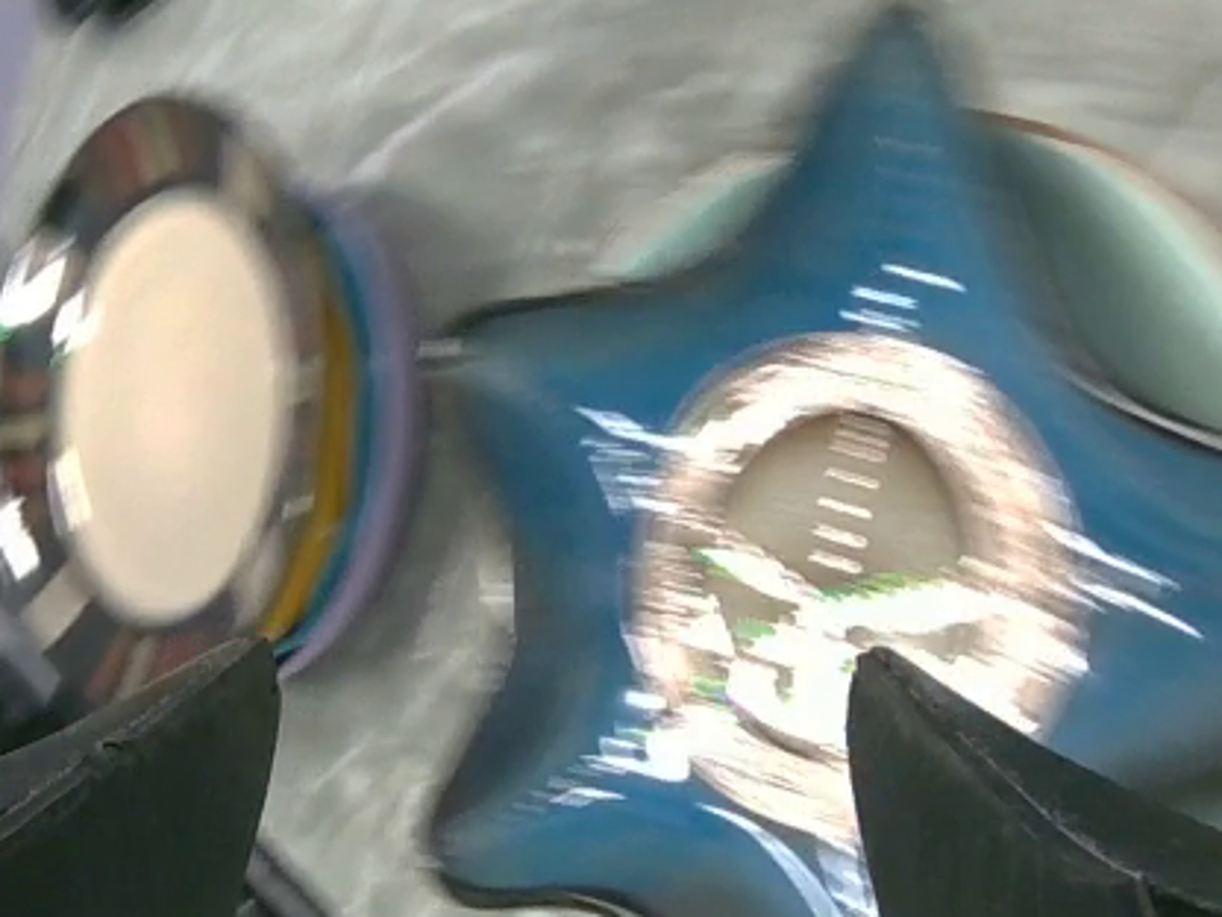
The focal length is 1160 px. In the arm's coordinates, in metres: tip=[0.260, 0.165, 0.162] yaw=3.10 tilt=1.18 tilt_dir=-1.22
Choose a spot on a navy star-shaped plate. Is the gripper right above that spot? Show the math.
Navy star-shaped plate: pixel (1150, 589)
Where the gripper would land: (1040, 680)
Offset right in the picture ≈ 0.040 m
Offset up in the picture ≈ 0.014 m
Picture right, in the arm's axes = (cos(yaw), sin(yaw)) = (cos(3.10), sin(3.10)) = (-0.999, 0.042)
Picture up, in the arm's axes = (-sin(yaw), cos(yaw)) = (-0.042, -0.999)
Move = offset right × picture right + offset up × picture up = 0.040 × (-0.999, 0.042) + 0.014 × (-0.042, -0.999) = (-0.041, -0.012) m
New position = tip + move = (0.260, 0.165) + (-0.041, -0.012) = (0.219, 0.153) m
Length of the move = √((-0.041)² + (-0.012)²) = 0.043 m
Lined up (within 0.02 m)? 0.043 ≥ 0.02, so no
